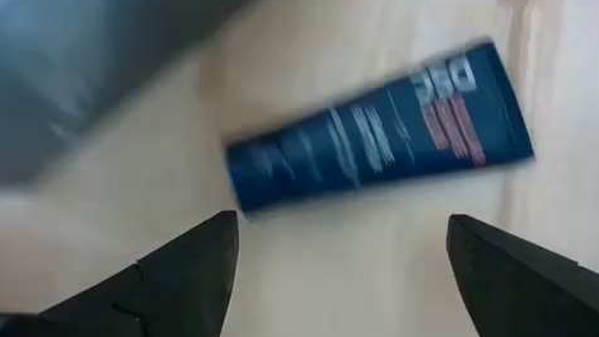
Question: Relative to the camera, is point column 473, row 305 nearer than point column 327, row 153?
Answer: yes

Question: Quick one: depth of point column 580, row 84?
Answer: 14.1 cm

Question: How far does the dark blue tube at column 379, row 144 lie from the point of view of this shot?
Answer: 14.0 cm

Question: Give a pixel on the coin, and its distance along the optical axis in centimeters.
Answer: I can't answer that: there isn't a coin in the photo.

